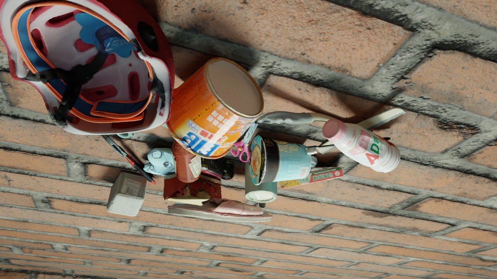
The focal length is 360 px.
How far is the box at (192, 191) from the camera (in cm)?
96.3
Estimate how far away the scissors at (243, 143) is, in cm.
80.4
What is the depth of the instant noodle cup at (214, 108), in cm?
60.3
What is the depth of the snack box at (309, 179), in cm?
89.9
